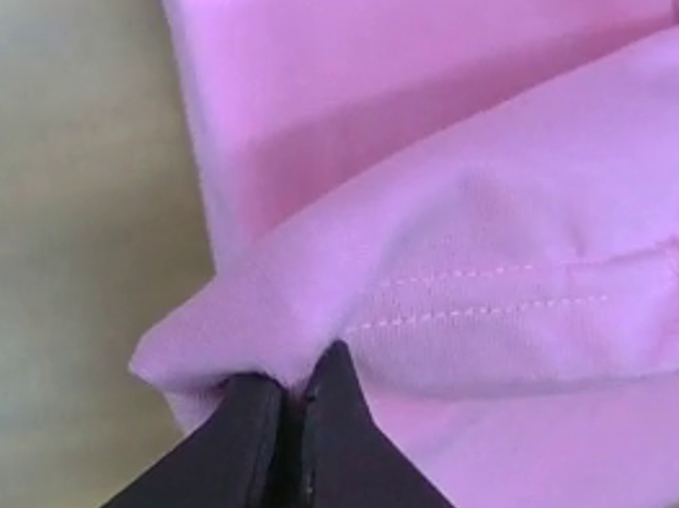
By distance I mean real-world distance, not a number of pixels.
line length the spot at (638, 279) to the spot at (659, 47):
1.5 inches
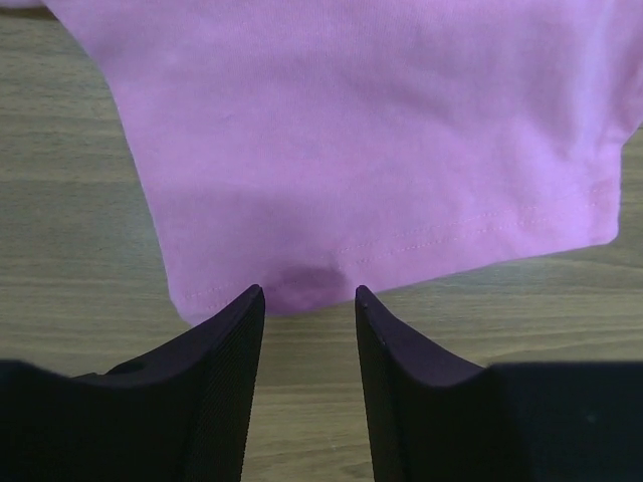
line length the spot at (503, 85) to the spot at (562, 309):
4.2 inches
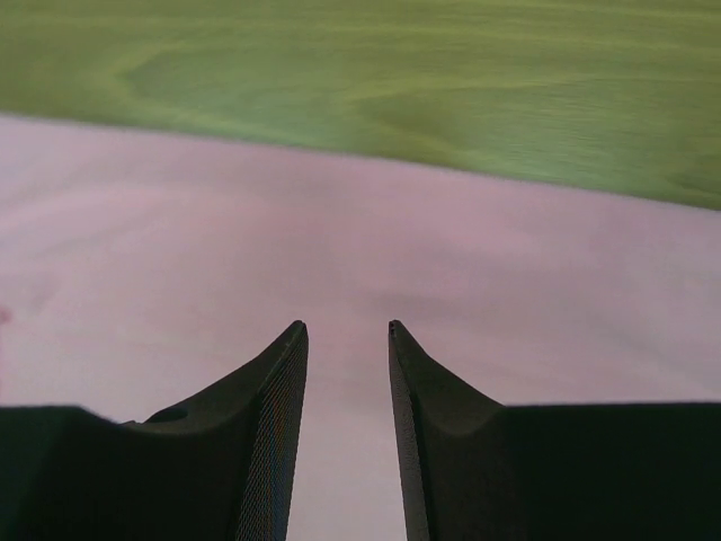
line length the spot at (416, 127) to the spot at (264, 515):
6.1 inches
